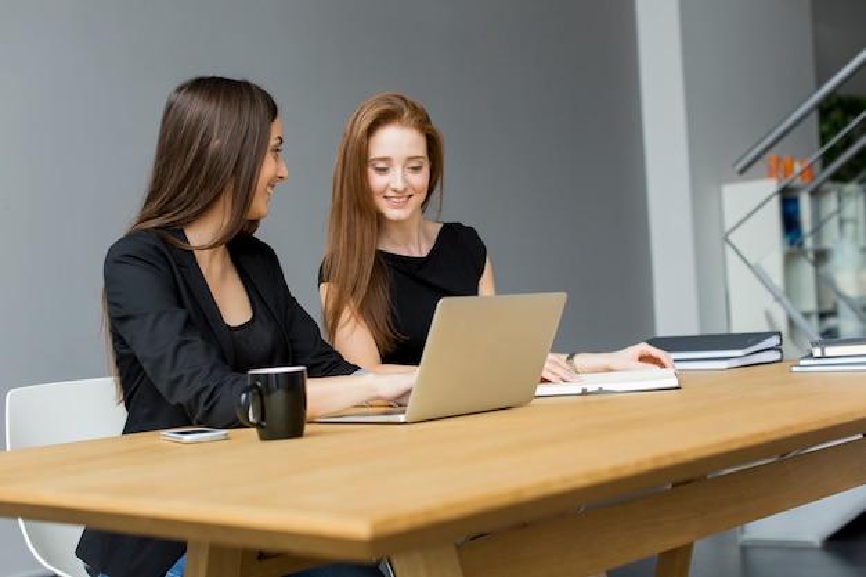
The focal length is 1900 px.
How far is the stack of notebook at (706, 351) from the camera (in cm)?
437.7
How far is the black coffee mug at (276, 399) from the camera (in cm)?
328.7
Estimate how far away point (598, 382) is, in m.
3.838
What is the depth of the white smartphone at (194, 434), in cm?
338.4
